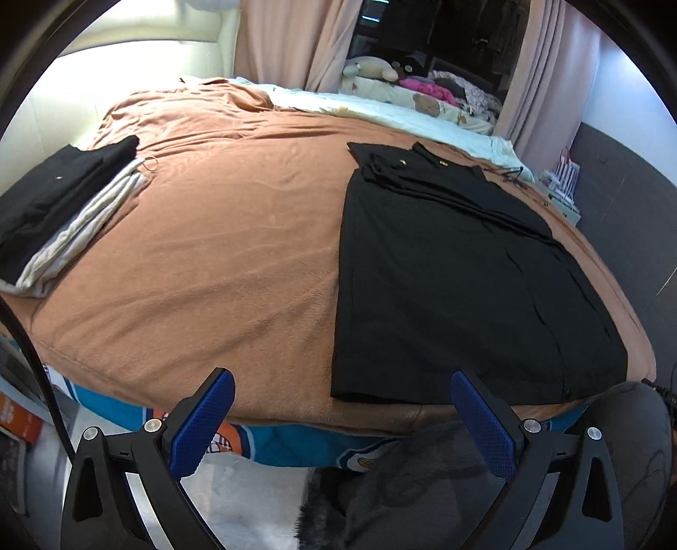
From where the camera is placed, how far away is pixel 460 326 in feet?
0.735

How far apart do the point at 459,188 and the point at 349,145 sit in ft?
0.929

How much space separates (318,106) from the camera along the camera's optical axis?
85.4 centimetres

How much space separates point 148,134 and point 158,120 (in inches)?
1.91

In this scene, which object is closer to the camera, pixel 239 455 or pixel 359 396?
pixel 359 396

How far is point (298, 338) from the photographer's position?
0.643 feet

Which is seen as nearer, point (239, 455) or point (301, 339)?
point (301, 339)

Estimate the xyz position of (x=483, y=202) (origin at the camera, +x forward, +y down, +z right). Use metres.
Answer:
(0.457, -0.188, 0.297)

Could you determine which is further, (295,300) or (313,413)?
(295,300)

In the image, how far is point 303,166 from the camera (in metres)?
0.438

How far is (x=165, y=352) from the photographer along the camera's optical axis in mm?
162

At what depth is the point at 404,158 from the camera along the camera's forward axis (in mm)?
563

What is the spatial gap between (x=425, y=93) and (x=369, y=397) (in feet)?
6.264

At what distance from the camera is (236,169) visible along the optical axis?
387 millimetres

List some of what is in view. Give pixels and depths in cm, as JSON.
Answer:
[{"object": "large black garment", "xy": [457, 270], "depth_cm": 28.6}, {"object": "brown bedspread", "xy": [220, 254], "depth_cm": 23.8}]

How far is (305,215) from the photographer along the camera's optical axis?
31.6cm

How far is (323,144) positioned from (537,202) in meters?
0.811

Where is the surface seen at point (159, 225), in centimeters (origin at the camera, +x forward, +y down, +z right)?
(25.4, -8.4, -22.1)
